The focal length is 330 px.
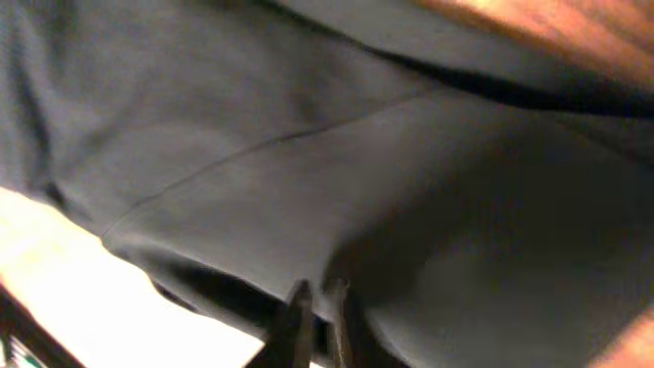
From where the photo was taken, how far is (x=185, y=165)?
16.2 cm

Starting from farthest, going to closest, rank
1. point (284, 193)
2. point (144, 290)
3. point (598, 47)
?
1. point (144, 290)
2. point (284, 193)
3. point (598, 47)

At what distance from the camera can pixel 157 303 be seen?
24.1 centimetres

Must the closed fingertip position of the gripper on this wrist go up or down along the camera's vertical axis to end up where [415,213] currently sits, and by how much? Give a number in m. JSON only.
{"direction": "up", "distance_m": 0.024}

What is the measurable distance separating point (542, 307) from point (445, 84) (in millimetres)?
83

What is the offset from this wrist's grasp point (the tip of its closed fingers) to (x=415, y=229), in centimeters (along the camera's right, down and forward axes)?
(3.4, -1.8, 2.7)

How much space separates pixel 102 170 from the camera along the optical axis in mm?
187

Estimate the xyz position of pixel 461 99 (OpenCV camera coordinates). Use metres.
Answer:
(0.044, -0.027, 0.107)

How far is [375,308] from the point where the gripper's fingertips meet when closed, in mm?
50

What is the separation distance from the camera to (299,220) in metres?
0.14

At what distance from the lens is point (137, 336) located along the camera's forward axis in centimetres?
27.4

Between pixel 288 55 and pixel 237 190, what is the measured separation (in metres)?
0.06

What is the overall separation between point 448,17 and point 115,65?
6.03 inches

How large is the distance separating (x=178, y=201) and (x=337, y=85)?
0.338 ft

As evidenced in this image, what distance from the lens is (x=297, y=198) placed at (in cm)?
14.1

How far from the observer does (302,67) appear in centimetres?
12.5

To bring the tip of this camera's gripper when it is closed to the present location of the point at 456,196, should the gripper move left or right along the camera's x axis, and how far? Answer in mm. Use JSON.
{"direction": "right", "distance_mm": 46}

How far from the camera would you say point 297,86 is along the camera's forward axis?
0.13 meters

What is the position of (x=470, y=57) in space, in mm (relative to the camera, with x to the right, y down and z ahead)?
(46, -40, 104)

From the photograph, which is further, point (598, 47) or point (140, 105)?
point (140, 105)

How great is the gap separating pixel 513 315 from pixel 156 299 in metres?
0.23

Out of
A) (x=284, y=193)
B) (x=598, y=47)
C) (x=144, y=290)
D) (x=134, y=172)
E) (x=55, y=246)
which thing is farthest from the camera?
(x=55, y=246)

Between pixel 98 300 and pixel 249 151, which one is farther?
pixel 98 300

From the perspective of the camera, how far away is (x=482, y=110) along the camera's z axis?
10.4cm

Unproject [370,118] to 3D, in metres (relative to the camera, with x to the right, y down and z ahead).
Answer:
(0.017, -0.023, 0.120)

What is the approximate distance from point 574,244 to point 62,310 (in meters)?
0.41

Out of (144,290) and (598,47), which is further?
(144,290)
